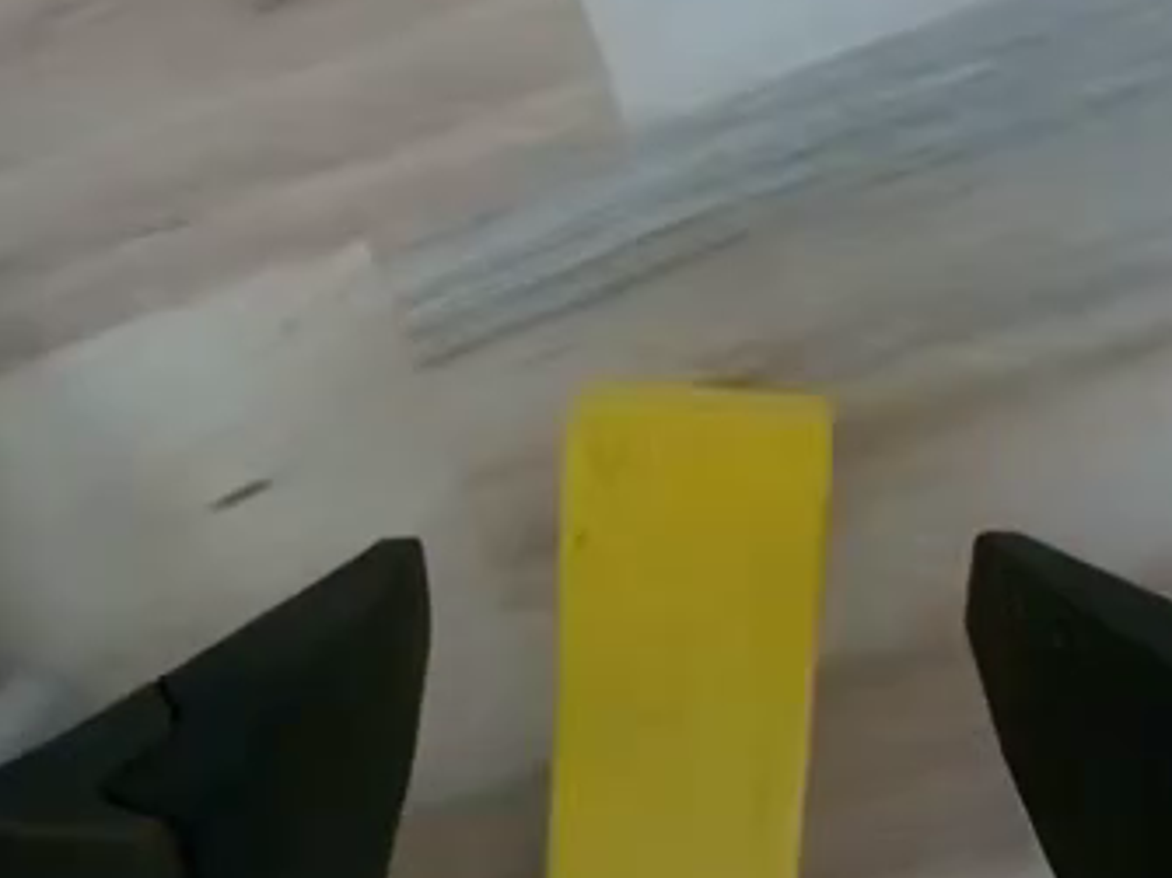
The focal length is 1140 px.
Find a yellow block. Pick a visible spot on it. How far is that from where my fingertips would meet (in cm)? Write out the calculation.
Where the fingertips would meet: at (697, 591), depth ≈ 11.0 cm
Yellow block: at (694, 463), depth ≈ 10.7 cm
Ahead = object depth - fingertip depth = 10.7 - 11.0 = -0.3 cm
Right of the fingertips ≈ 0.0 cm
Down from the fingertips ≈ -1.2 cm
Total distance = √(ahead² + right² + down²) = √((-0.3)² + 0.0² + (-1.2)²) = 1.2 cm
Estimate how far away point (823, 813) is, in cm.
12.7
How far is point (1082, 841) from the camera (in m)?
0.086
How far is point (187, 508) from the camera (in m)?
0.130
